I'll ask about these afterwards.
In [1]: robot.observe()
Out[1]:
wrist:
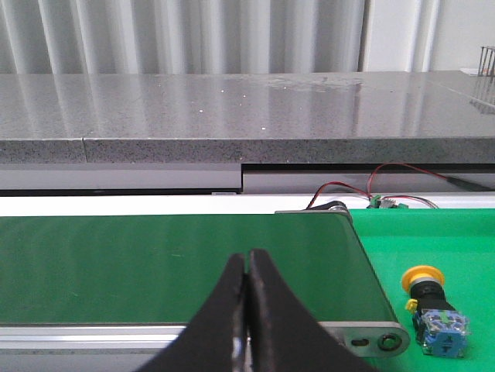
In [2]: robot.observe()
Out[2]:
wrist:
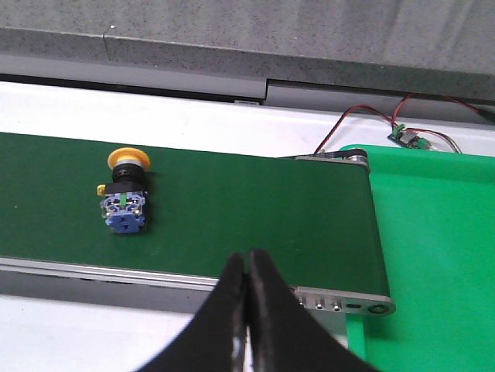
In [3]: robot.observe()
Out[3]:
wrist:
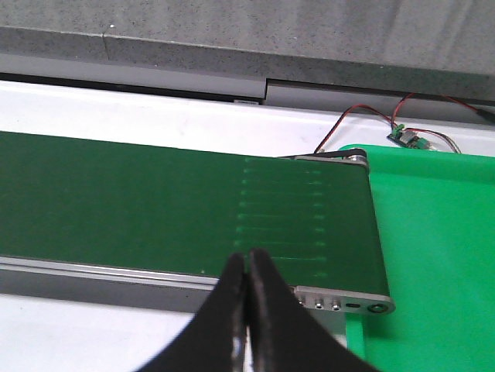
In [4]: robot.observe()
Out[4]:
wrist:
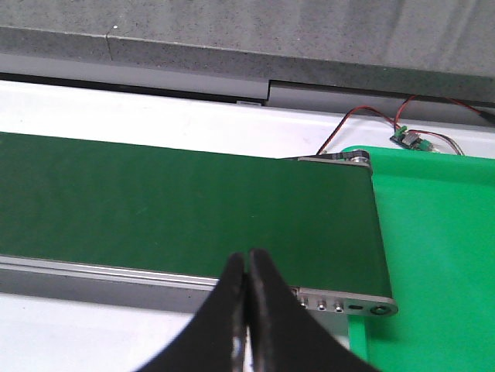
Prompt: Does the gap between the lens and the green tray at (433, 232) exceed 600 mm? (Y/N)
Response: N

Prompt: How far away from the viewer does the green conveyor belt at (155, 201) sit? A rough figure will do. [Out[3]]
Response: 359 mm

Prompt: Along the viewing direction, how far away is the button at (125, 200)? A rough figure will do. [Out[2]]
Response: 319 mm

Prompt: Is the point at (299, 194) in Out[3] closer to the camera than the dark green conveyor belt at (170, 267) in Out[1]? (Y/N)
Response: N

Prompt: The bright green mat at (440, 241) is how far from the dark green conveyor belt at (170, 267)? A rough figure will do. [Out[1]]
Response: 329 mm

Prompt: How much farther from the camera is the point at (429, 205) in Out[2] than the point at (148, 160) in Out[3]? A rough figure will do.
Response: 60 mm

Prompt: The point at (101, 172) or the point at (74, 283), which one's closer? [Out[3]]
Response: the point at (74, 283)

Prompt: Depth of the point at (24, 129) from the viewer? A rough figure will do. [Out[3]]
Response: 517 mm

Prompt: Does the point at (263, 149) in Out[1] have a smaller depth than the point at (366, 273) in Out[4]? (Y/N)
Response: N

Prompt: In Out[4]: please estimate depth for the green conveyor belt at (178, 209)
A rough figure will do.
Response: 355 mm

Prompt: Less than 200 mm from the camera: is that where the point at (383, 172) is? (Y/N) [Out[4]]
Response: N

